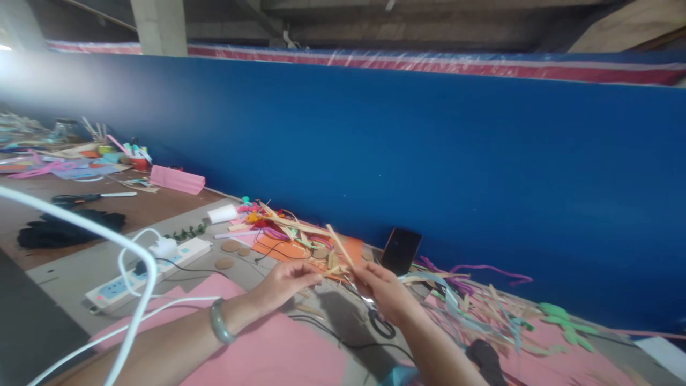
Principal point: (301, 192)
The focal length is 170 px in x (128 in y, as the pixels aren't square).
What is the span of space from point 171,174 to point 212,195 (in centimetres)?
19.3

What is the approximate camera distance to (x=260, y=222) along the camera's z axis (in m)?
0.554

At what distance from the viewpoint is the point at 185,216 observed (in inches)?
21.47

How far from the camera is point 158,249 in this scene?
13.20 inches

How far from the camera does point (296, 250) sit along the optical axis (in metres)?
0.484

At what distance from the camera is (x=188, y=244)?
1.365ft

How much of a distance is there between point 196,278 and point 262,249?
0.161m

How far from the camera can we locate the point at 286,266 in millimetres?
297

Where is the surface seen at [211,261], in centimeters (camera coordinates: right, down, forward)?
(-21.1, 21.5, 39.9)

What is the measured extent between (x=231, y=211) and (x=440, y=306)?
0.630 m

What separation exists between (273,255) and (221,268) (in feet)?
0.412

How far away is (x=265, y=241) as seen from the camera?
1.633ft

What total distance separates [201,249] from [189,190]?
429 mm

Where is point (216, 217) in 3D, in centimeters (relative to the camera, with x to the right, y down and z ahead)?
(-26.5, 10.4, 53.2)

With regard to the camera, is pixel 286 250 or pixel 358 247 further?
pixel 358 247

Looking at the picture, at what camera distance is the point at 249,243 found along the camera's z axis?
1.575 ft

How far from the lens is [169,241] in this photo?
1.147 ft

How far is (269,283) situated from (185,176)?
67.4cm

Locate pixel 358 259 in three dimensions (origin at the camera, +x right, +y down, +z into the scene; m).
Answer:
(0.166, 0.259, 0.496)
